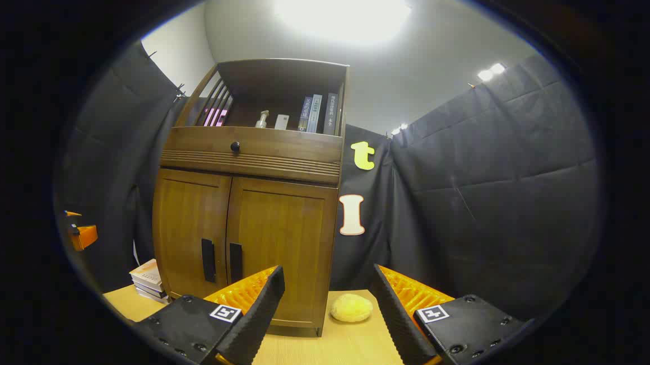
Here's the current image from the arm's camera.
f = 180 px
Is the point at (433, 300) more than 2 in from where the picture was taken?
yes

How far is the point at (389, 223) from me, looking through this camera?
roughly 1.135 m

